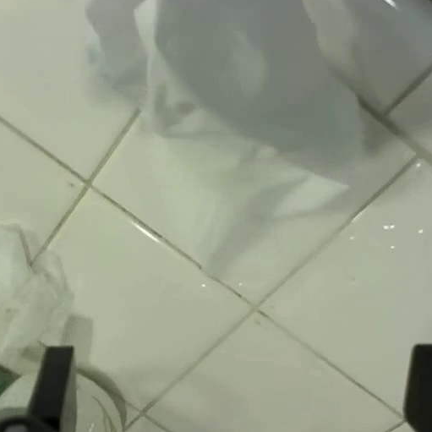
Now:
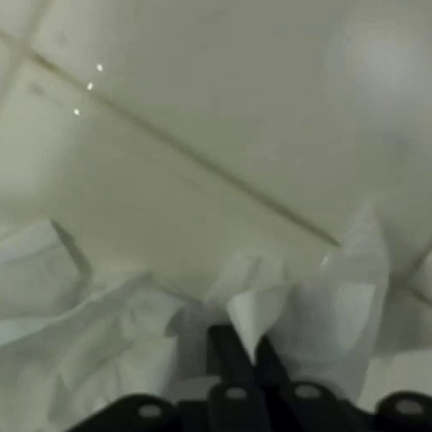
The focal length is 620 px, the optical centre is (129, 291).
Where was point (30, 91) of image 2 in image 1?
[259, 324]
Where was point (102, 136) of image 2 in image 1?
[285, 344]
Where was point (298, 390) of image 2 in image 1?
on the gripper
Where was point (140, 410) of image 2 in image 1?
on the gripper
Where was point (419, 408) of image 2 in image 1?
on the gripper
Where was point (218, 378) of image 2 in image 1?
on the gripper
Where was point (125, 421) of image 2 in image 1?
on the gripper
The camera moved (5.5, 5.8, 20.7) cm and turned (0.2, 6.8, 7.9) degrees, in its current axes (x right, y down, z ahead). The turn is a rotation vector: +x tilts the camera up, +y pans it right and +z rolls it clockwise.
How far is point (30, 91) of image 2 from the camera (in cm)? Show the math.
In image 1: (259, 324)
Lens distortion: small
With the camera's turn undone = (259, 324) rotated by (-0.2, -6.8, -7.9) degrees = (187, 313)
Parallax in y = 313 - 91 = 222 px
Pixels from centre = 313 - 291 = 22 px
Depth = (focal length * move down - pixels from centre * move ahead) / parallax = (620 * 5.8 - 22 * 20.7) / 222 = (3596 - 455.4) / 222 = 3140.6 / 222 = 14.1 cm
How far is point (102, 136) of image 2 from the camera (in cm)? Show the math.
In image 1: (285, 344)
Lens distortion: small
With the camera's turn undone = (285, 344) rotated by (-0.2, -6.8, -7.9) degrees = (215, 328)
Parallax in y = 328 - 136 = 192 px
Pixels from centre = 328 - 291 = 37 px
Depth = (focal length * move down - pixels from centre * move ahead) / parallax = (620 * 5.8 - 37 * 20.7) / 192 = (3596 - 765.9) / 192 = 2830.1 / 192 = 14.7 cm
